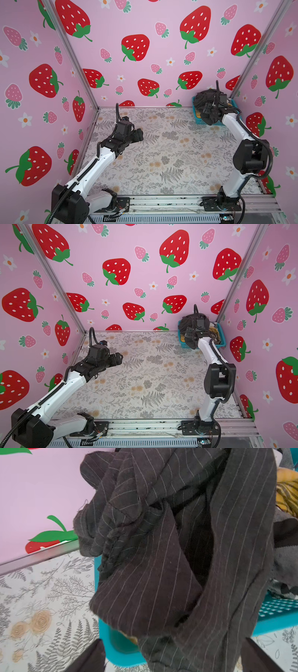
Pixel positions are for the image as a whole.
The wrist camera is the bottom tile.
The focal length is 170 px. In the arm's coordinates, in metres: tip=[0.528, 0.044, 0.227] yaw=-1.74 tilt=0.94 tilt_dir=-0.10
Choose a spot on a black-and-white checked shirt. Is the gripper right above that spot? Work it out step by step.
Black-and-white checked shirt: at (295, 552)
Spot straight below the gripper: (176, 647)
Offset right in the picture ≈ 0.125 m
Offset up in the picture ≈ 0.082 m
Picture right, in the arm's axes = (cos(yaw), sin(yaw)) = (cos(-1.74), sin(-1.74)) = (-0.168, -0.986)
Picture up, in the arm's axes = (-sin(yaw), cos(yaw)) = (0.986, -0.168)
Move = offset right * picture right + offset up * picture up = 0.125 * (-0.168, -0.986) + 0.082 * (0.986, -0.168) = (0.060, -0.137) m
New position = tip + move = (0.528, 0.044) + (0.060, -0.137) = (0.588, -0.093) m
Distance to move = sqrt(0.060^2 + (-0.137)^2) = 0.150 m
Lined up (within 0.02 m)? 0.150 >= 0.02, so no
